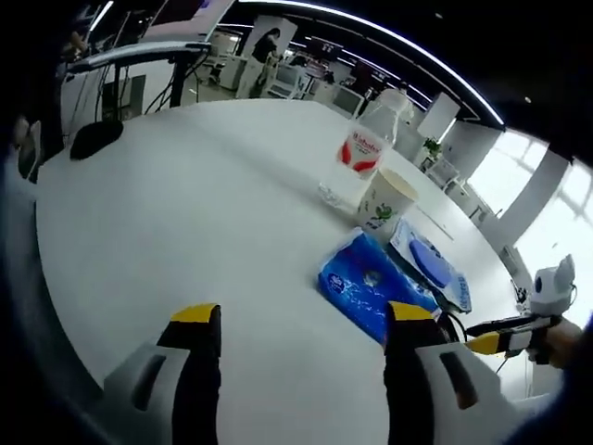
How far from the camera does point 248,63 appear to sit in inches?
99.82

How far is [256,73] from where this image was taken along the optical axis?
263.8 centimetres

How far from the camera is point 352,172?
0.23 meters

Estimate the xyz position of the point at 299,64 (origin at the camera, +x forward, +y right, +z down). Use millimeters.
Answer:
(2314, -51, -2394)

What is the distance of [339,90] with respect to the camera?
210.4cm

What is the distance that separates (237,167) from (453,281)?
0.41 meters

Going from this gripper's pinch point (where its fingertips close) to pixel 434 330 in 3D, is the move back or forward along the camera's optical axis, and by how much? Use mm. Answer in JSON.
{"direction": "back", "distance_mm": 63}

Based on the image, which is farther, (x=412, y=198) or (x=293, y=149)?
(x=293, y=149)

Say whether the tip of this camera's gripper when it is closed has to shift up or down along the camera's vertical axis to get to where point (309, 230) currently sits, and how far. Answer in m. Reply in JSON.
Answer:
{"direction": "up", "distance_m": 0.038}

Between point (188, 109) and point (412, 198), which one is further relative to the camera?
point (188, 109)

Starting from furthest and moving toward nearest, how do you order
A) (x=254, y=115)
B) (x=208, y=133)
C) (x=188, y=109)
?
(x=254, y=115) → (x=188, y=109) → (x=208, y=133)

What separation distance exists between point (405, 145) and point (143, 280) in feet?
4.40

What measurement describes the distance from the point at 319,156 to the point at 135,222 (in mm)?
344

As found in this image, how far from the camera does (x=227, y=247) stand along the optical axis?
164 millimetres

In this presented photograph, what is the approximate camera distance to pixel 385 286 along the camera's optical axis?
0.18m

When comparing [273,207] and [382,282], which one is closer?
[382,282]

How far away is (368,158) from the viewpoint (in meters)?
0.22

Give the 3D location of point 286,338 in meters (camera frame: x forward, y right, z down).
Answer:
(0.129, -0.012, 0.091)

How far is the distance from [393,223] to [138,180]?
32.6 cm

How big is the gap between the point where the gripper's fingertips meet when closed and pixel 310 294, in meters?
0.05

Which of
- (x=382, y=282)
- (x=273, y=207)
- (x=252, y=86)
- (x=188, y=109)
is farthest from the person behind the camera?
(x=252, y=86)

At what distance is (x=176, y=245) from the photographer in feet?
0.46

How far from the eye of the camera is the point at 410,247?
0.928 ft

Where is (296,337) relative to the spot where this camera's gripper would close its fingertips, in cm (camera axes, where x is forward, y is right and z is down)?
(0.8, -0.2, 4.2)

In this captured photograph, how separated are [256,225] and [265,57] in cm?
361.1

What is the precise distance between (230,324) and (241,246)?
72mm

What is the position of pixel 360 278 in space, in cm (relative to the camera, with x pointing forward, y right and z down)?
(18.5, 5.8, 5.9)
